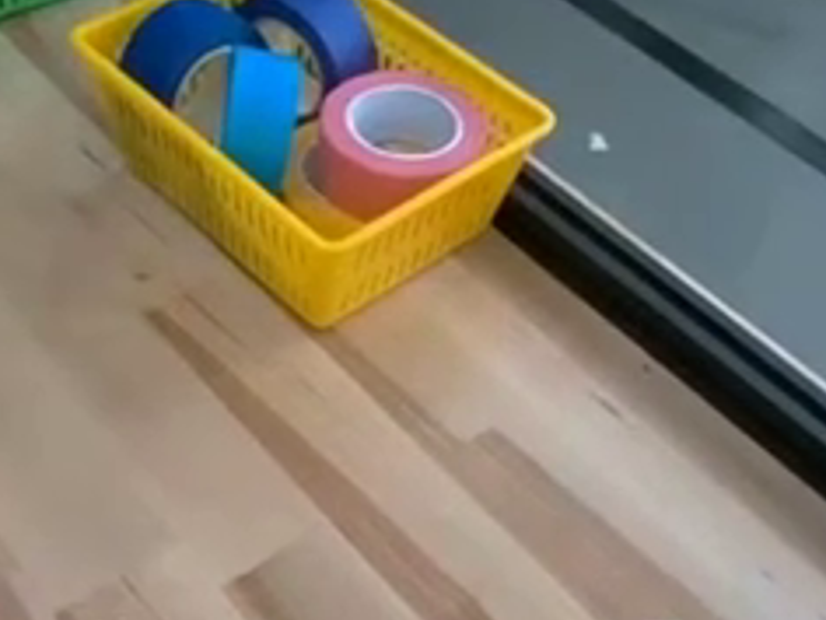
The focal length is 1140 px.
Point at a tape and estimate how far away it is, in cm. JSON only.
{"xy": [397, 127], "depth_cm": 41.8}
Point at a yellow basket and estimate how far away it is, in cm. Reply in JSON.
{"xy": [327, 278], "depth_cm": 38.2}
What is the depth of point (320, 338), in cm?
41.6
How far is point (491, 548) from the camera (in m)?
0.366
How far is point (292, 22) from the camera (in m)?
0.433
